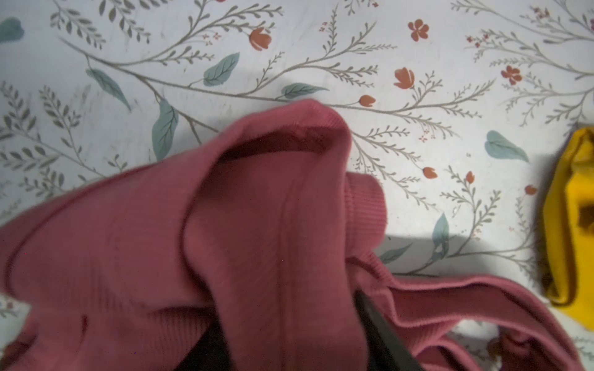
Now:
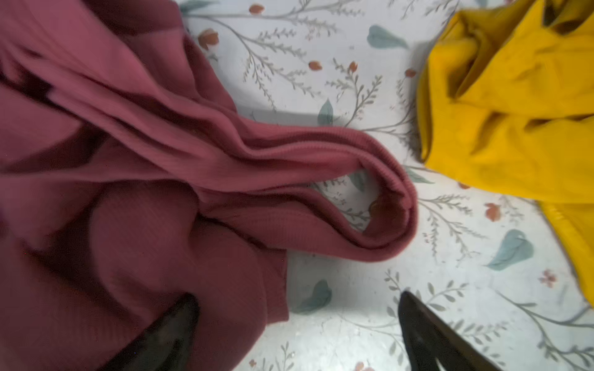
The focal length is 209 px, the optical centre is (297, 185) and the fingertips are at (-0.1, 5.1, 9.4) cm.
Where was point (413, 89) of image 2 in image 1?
[534, 209]
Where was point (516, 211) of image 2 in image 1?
out of view
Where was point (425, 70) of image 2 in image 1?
[560, 201]
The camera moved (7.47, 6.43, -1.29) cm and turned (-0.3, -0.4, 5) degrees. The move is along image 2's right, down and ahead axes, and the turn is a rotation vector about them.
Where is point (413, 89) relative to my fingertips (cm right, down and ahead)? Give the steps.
Match in image 1: (534, 209)
Lens distortion: small
With the camera's turn undone = (534, 209) rotated by (0.3, 0.4, -5) degrees = (538, 187)
Shift in x = 538 - 413 = 125 px
Pixels from centre = 538 - 297 = 241 px
Depth = (focal length * move right - pixels from centre * move ahead) / shift = (209 * 7.47 - 241 * (-1.29)) / 125 = (1561.23 - (-310.89)) / 125 = 1872.12 / 125 = 15.0 cm
Right of the camera: about 8.4 cm
Down from the camera: about -6.5 cm
From the fingertips = (right, down, depth) - fingertips = (8.4, -6.5, 15.0) - (-0.1, 5.1, 9.4) = (8.5, -11.6, 5.6) cm
Between the fingers? no
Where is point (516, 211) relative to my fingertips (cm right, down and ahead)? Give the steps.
Match in image 1: out of view, so can't triangulate
Depth: about 13.8 cm
Right of the camera: about 14.6 cm
Down from the camera: about 1.6 cm
From the fingertips = (right, down, depth) - fingertips = (14.6, 1.6, 13.8) - (-0.1, 5.1, 9.4) = (14.7, -3.5, 4.4) cm
Between the fingers? no
